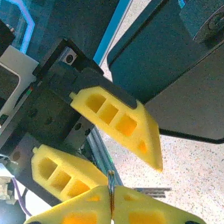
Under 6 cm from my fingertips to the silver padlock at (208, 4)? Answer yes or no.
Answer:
No
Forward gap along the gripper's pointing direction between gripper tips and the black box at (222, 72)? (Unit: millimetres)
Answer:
The black box at (222, 72): 84 mm.
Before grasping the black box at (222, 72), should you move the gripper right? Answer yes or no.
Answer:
Yes
